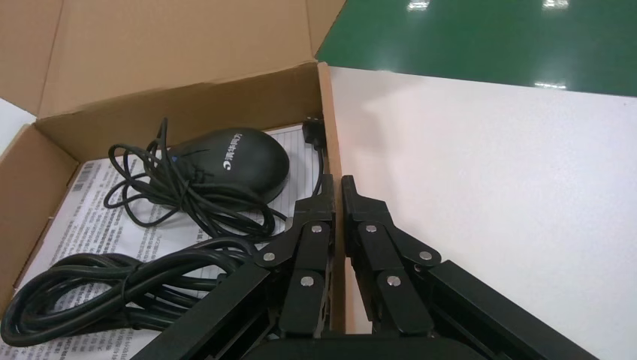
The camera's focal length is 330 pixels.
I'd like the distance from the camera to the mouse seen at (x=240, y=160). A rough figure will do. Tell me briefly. Looks like 19 cm.
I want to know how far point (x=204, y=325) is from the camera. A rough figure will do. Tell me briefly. Approximately 7 cm.
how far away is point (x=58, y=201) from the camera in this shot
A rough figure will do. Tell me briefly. Looks like 24 cm.
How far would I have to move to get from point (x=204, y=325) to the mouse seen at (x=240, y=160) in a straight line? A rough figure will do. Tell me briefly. roughly 13 cm
